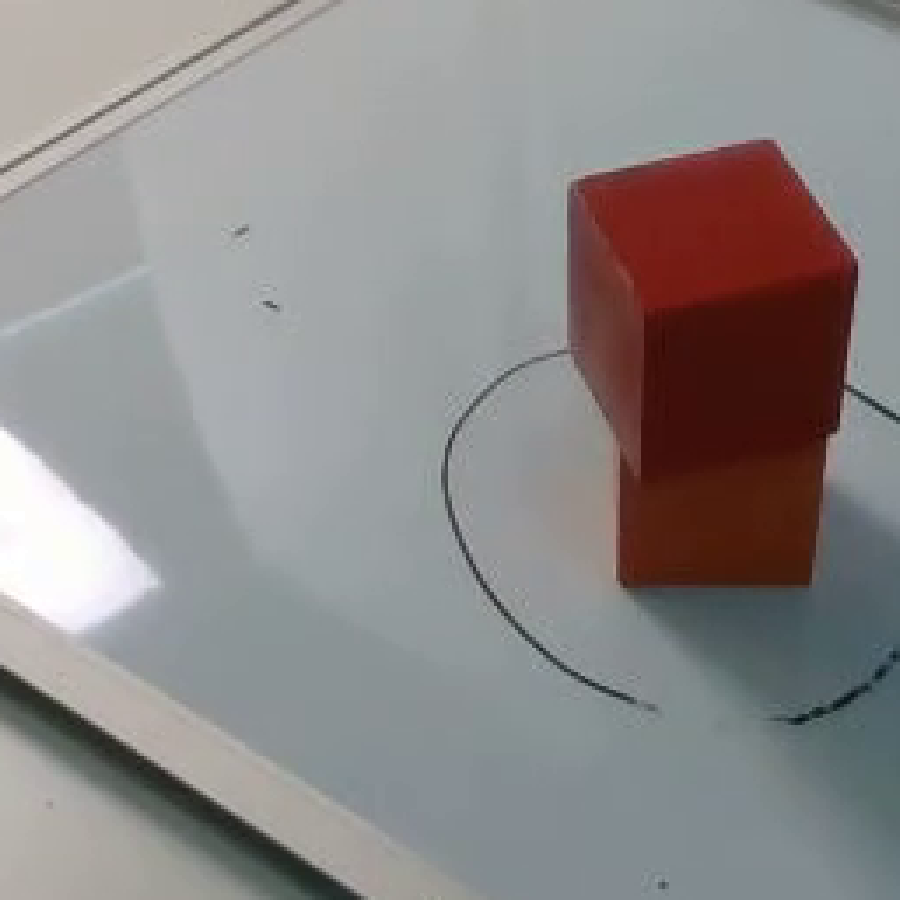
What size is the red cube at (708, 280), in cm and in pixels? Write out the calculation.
Real size ≈ 6.7 cm
Opposite edges: (683, 160), (745, 458)
Size in the image = sqrt((745 - 683)^2 + (458 - 160)^2) = 304 px
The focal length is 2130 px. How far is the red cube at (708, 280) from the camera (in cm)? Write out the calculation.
Distance from the camera = focal length * real size / size in the image = 2130 * 6.7 / 304 = 46.9 cm
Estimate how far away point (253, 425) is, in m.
0.569
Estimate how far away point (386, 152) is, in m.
0.657
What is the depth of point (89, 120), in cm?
66.6
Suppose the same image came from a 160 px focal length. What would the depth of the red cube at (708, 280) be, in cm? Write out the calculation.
Distance from the camera = focal length * real size / size in the image = 160 * 6.7 / 304 = 3.5 cm
